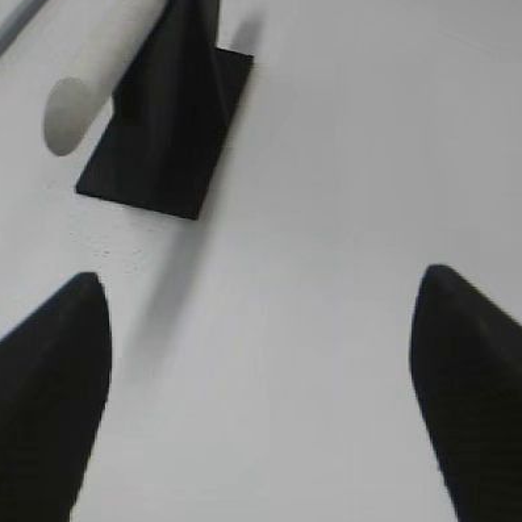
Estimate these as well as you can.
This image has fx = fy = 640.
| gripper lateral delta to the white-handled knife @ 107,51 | 0.063 m to the left. |
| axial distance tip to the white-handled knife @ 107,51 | 0.169 m. |
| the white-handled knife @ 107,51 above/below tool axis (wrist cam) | 0.013 m up. |
